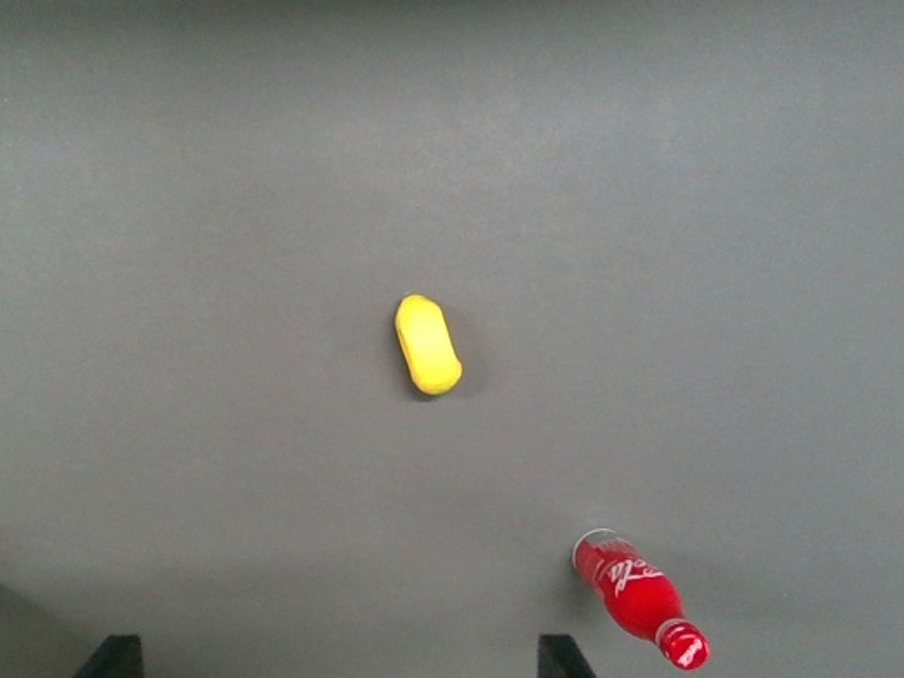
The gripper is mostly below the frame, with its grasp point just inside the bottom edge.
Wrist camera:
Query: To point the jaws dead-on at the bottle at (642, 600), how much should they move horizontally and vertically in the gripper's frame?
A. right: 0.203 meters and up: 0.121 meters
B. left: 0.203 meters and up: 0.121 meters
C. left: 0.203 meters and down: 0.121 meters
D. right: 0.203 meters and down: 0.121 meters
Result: D
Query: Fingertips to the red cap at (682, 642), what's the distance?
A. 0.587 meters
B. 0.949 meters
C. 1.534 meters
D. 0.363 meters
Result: D
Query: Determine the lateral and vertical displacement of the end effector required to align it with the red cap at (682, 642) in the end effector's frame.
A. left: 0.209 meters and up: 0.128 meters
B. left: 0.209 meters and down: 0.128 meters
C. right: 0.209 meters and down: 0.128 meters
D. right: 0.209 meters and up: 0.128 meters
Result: C
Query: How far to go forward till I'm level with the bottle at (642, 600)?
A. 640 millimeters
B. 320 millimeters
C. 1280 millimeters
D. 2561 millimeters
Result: B
